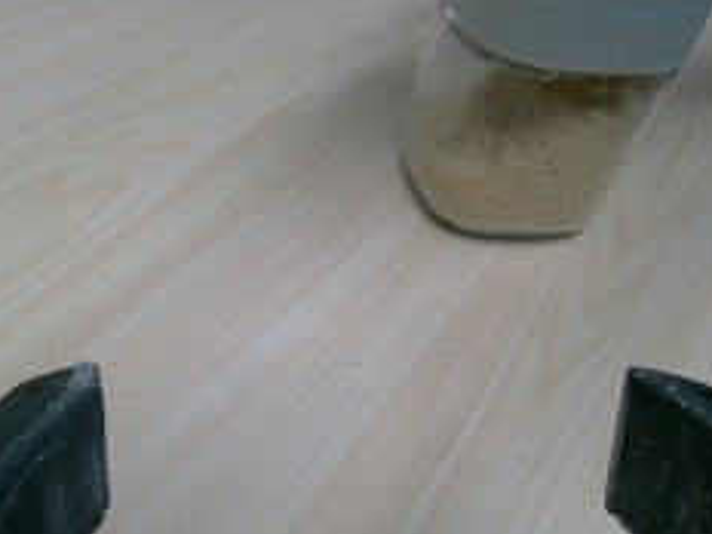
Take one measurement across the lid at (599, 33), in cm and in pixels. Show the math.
Physical size ≈ 6.6 cm
Endpoints: (461, 33), (698, 33)
Size in the image = 698 - 461 = 237 px
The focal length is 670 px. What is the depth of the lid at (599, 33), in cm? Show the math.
Depth = focal length * physical size / size in the image = 670 * 6.6 / 237 = 18.7 cm
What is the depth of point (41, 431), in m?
0.08
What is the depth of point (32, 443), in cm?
7.6
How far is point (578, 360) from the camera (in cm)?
21.7
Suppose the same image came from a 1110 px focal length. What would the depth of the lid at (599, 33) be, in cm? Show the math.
Depth = focal length * physical size / size in the image = 1110 * 6.6 / 237 = 30.9 cm
